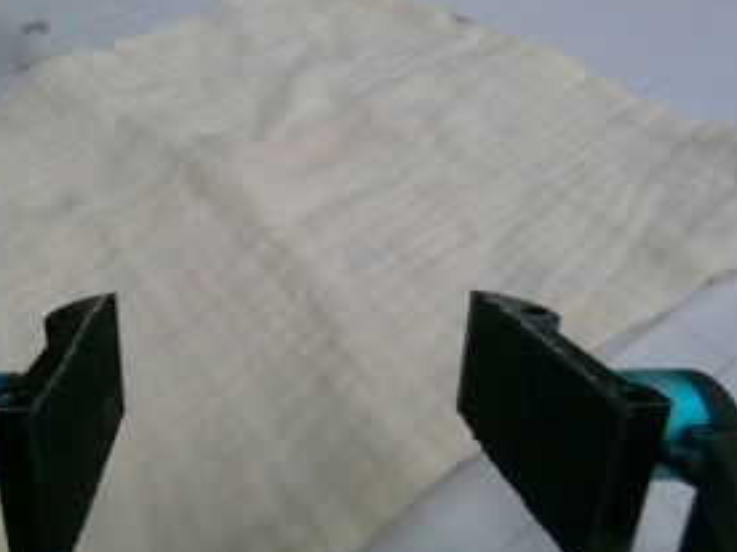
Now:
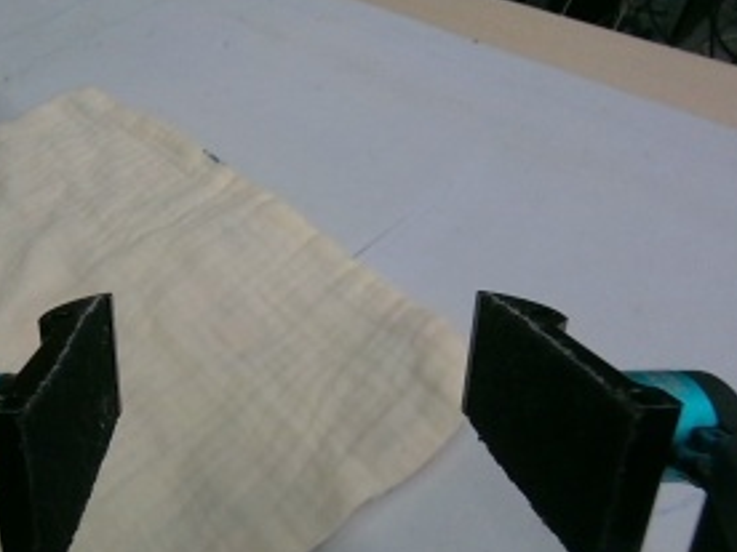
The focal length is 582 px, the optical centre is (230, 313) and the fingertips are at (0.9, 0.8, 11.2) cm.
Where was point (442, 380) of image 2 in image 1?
out of view
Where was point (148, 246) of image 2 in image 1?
[416, 80]
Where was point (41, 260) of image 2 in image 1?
[303, 90]
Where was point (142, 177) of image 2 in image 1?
[386, 35]
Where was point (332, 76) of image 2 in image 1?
out of view
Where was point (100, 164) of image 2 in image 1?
[337, 27]
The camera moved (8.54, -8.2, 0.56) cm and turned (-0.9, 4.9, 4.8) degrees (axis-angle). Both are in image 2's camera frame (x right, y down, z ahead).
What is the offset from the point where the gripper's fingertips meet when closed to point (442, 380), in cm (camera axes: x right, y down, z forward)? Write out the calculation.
In image 1: out of view, so can't triangulate
Depth ≈ 19.6 cm
Right of the camera = (x - centre x) · depth / focal length = (442 - 230) · 19.6 / 582 = 7.1 cm
Down from the camera = (y - centre y) · depth / focal length = (380 - 313) · 19.6 / 582 = 2.3 cm
From the fingertips = (right, down, depth) - fingertips = (7.1, 2.3, 19.6) - (0.9, 0.8, 11.2) = (6.2, 1.5, 8.4) cm
If I closed now, would that point be between the fingertips? no
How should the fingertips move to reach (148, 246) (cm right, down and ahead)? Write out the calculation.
In image 1: (416, 80)
Lens distortion: small
Without the rotation = (416, 80) rotated by (0.9, -4.9, -4.8) degrees = (344, 62)
Parallax in x = 344 - 148 = 196 px
Pixels from centre = 344 - 230 = 114 px
Depth = (focal length · move right - pixels from centre · move ahead) / parallax = (582 · 8.54 - 114 · 0.56) / 196 = (4970.28 - 63.84) / 196 = 4906.44 / 196 = 25.0 cm
Right of the camera = (x - centre x) · depth / focal length = (148 - 230) · 25.0 / 582 = -3.5 cm
Down from the camera = (y - centre y) · depth / focal length = (246 - 313) · 25.0 / 582 = -2.9 cm
From the fingertips = (right, down, depth) - fingertips = (-3.5, -2.9, 25.0) - (0.9, 0.8, 11.2) = (-4.4, -3.7, 13.8) cm
If I closed now, would that point be between the fingertips? no
